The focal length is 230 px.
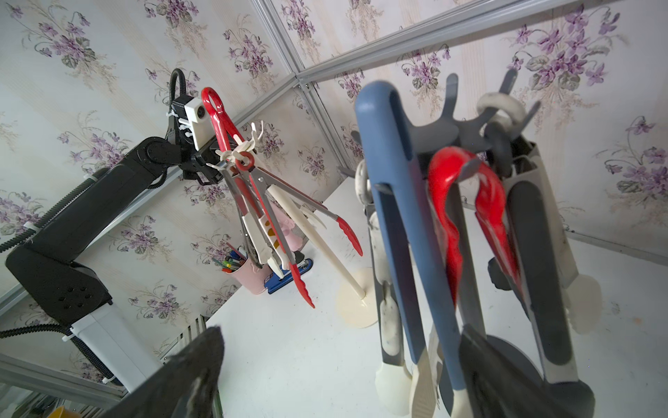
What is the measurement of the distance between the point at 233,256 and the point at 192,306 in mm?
262

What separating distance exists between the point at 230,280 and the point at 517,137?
35.44 inches

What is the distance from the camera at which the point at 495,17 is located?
12.87 inches

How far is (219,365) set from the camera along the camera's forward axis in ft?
0.315

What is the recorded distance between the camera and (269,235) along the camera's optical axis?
0.345 metres

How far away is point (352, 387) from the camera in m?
0.435

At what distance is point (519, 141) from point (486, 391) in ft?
0.329

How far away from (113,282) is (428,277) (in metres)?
0.866

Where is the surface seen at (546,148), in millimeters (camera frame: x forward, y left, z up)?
(427, -383, 99)

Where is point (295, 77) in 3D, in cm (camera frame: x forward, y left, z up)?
(76.1, 13.3, 39.3)

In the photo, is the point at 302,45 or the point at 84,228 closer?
the point at 84,228

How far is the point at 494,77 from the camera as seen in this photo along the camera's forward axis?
41.8 cm

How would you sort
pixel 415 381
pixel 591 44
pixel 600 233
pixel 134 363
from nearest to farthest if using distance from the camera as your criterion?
pixel 415 381
pixel 591 44
pixel 134 363
pixel 600 233

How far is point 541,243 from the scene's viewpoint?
11.6 cm

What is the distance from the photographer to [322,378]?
0.472 metres

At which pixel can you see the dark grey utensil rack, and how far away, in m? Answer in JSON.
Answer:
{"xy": [451, 126], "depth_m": 0.122}

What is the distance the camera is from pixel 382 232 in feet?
0.394

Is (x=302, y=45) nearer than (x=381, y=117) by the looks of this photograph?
No
